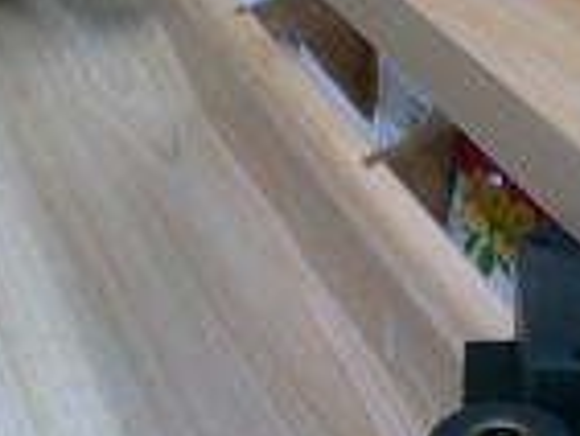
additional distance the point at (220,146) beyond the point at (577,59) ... 21.9 centimetres
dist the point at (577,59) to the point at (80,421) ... 19.0 centimetres
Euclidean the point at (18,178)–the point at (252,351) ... 12.2 centimetres
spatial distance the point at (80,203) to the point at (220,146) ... 4.7 centimetres
